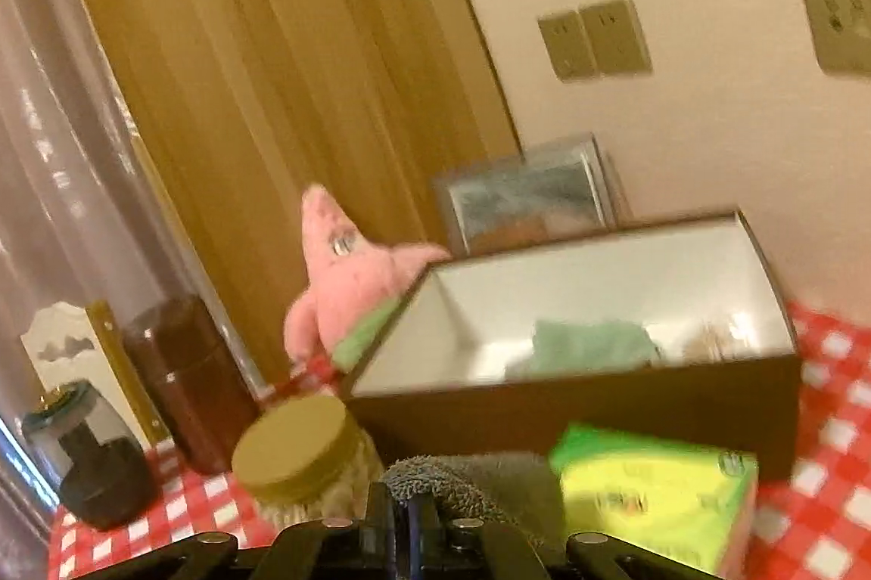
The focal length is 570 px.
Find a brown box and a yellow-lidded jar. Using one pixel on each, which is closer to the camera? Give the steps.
Brown box: pixel (695, 404), depth ≈ 32.2 cm
Yellow-lidded jar: pixel (304, 458), depth ≈ 35.6 cm
Compare the depths: 32.2 < 35.6
Answer: brown box
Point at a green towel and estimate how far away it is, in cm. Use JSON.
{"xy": [615, 345], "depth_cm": 49.7}
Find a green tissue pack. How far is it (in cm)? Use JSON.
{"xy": [682, 502], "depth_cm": 26.9}
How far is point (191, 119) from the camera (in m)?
0.632
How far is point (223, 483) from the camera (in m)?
0.610
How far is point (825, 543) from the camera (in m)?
0.276
